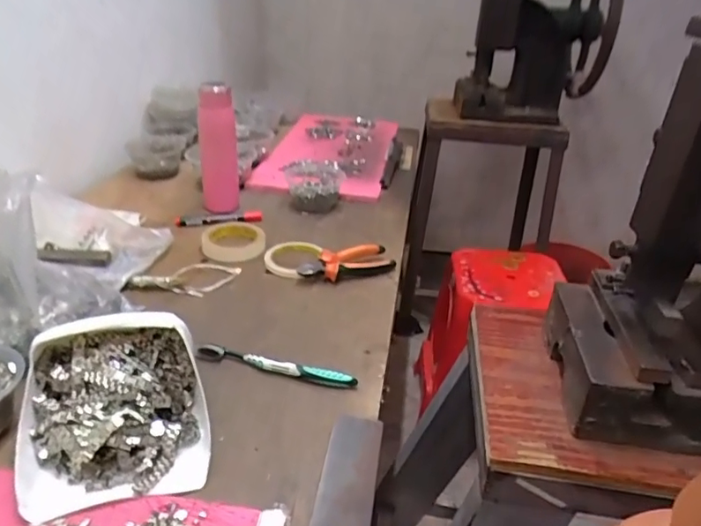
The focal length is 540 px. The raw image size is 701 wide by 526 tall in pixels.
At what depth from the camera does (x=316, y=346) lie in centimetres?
65.3

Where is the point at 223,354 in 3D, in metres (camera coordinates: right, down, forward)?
(-0.145, 0.104, 0.609)

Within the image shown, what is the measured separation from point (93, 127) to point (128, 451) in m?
0.71

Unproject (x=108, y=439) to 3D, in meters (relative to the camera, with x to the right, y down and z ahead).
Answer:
(-0.206, 0.151, 0.458)

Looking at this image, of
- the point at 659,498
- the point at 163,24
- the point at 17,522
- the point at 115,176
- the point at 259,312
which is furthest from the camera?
the point at 163,24

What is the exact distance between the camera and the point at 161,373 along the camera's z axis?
20.80 inches

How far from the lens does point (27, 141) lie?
2.885ft

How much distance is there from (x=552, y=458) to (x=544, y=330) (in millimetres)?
213

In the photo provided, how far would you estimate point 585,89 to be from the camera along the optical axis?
62.01 inches

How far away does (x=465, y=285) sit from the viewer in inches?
51.37

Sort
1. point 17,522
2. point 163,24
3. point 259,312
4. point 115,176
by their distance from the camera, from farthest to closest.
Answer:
point 163,24 → point 115,176 → point 259,312 → point 17,522

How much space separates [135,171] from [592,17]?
4.361 feet

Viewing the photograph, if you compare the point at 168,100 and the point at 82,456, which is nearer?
the point at 82,456

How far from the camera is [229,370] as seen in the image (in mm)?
596

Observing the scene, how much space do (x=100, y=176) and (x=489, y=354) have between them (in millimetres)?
769

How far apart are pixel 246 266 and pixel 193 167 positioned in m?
0.37

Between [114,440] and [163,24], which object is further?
[163,24]

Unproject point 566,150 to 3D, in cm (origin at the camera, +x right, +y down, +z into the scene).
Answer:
(67.8, -35.3, 168.0)

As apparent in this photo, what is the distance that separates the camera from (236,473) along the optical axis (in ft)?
1.59

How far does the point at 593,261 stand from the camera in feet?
7.64

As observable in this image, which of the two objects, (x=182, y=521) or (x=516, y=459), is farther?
(x=516, y=459)

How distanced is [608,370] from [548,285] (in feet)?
2.66

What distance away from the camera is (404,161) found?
1.30 m
